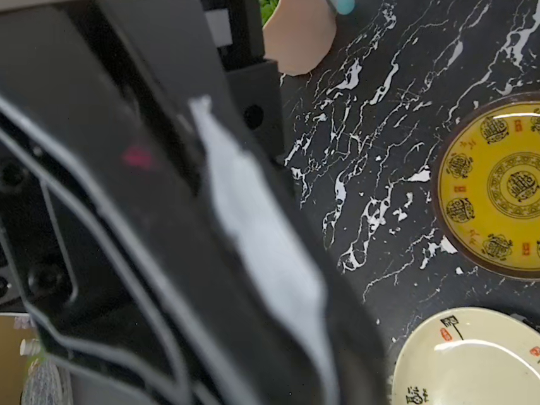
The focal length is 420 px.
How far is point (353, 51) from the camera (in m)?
0.558
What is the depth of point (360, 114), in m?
0.520
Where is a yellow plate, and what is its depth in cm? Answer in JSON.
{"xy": [538, 180], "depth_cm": 35.5}
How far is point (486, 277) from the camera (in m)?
0.368
